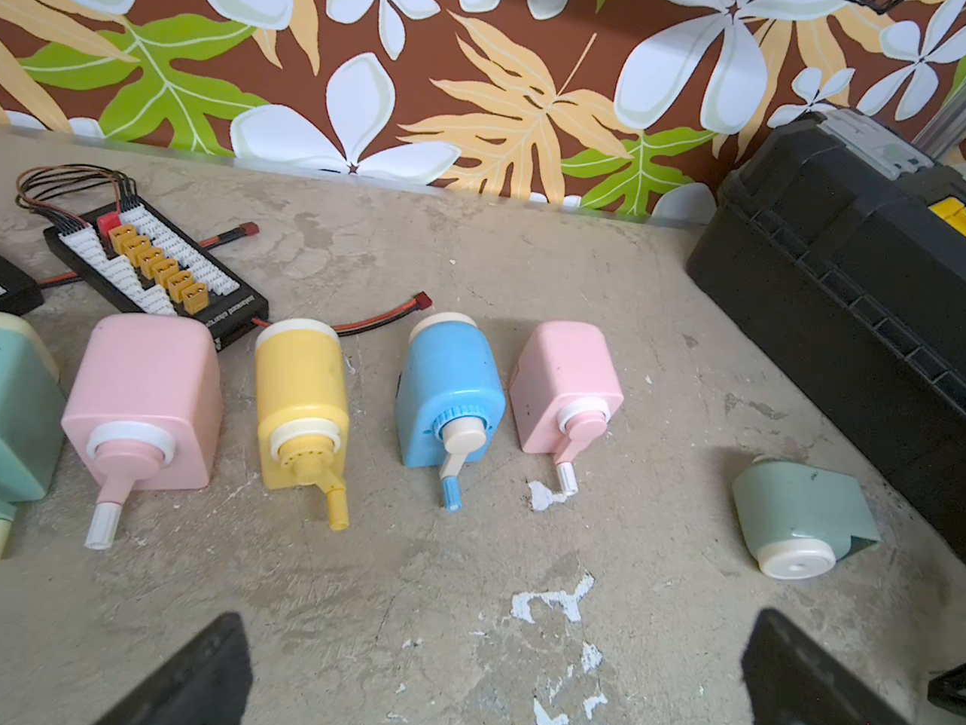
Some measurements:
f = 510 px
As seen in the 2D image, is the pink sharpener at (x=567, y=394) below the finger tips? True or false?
false

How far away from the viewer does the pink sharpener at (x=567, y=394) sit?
32.5 cm

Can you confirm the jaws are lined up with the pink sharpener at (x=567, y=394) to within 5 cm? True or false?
false

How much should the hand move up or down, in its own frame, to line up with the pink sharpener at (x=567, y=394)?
down: 8.1 cm

